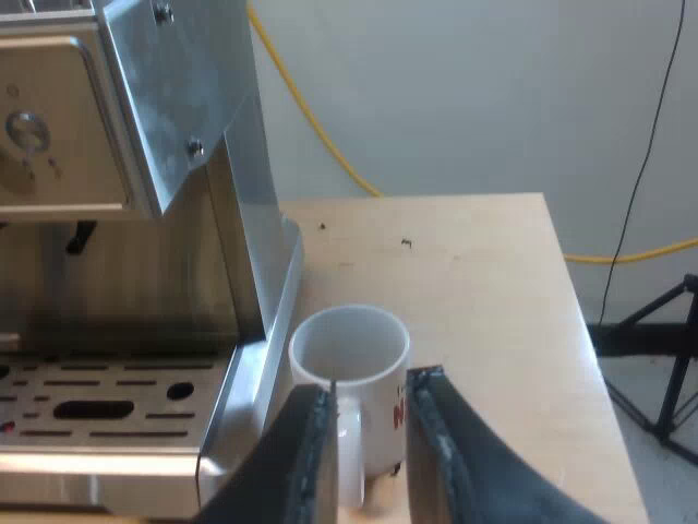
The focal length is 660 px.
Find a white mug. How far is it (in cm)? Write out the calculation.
Location: (354, 344)
Edges: (332, 308), (392, 467)
Size in pixels = √((392 - 332)² + (467 - 308)²) = 170 px
Actual size ≈ 12.0 cm
Depth = focal length · actual size / size in pixels = 660 · 12.0 / 170 = 46.6 cm
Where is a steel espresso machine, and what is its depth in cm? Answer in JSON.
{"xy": [151, 257], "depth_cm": 48.1}
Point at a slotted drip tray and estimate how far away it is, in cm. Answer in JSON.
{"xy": [71, 399], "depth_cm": 47.3}
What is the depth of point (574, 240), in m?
1.345
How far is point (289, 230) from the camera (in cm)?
63.2
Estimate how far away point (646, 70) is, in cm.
113.0
